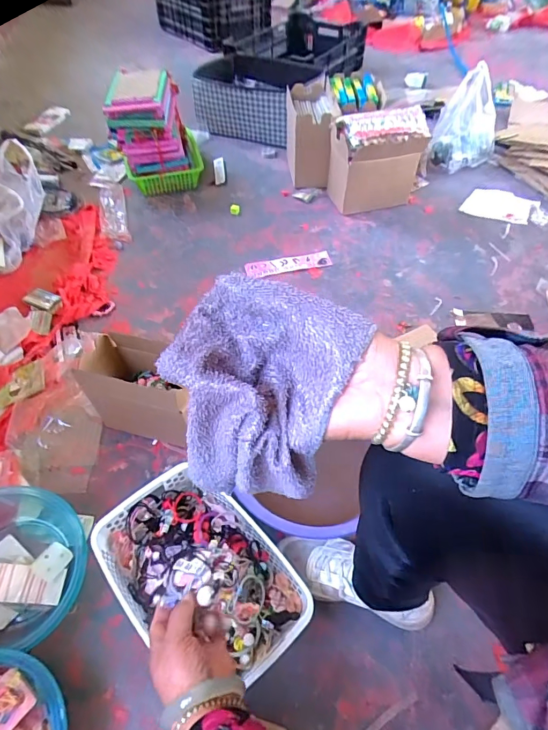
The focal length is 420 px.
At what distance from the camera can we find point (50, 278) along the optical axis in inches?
44.21

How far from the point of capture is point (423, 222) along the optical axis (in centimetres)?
128.0

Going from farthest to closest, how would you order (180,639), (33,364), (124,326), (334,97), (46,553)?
1. (334,97)
2. (124,326)
3. (33,364)
4. (46,553)
5. (180,639)

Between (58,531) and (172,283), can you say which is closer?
(58,531)

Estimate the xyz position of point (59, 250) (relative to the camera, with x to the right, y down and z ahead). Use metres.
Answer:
(-0.616, -0.329, 1.211)

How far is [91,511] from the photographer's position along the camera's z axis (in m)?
0.735

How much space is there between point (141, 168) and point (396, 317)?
95.5 cm

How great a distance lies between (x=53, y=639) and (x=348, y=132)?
1.268m

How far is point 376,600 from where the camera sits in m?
0.551

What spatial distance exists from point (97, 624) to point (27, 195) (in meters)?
1.102

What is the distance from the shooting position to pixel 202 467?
0.312 m

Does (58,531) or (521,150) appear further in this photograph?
(521,150)

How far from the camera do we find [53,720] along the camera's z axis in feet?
1.676

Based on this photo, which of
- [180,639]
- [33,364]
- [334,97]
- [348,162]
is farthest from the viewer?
[334,97]

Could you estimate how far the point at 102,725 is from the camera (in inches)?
21.77

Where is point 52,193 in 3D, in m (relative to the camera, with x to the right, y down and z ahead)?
(-0.728, -0.562, 1.383)

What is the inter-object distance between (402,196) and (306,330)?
1372mm

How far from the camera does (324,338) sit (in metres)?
0.245

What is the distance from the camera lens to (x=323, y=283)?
3.640 ft

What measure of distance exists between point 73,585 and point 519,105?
88.84 inches

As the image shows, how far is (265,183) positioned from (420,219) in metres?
0.553

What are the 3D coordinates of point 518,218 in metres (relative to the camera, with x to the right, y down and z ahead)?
(0.738, -0.441, 1.273)
